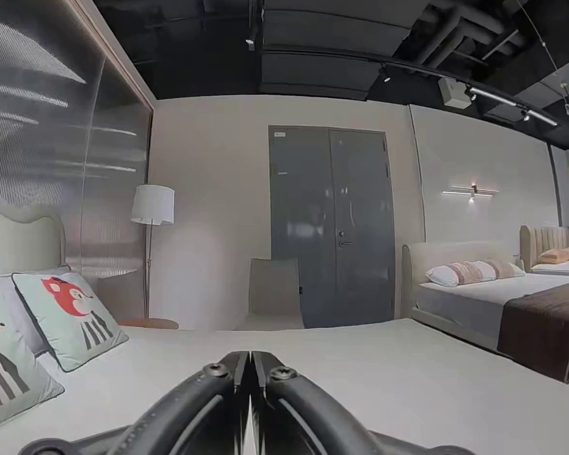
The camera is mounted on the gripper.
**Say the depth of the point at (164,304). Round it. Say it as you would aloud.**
nine feet

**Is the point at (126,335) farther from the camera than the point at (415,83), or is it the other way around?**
the point at (415,83)

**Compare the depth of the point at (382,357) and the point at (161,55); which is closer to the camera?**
the point at (382,357)

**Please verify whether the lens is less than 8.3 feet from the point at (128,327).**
yes

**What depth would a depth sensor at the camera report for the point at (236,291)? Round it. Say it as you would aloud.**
nine feet

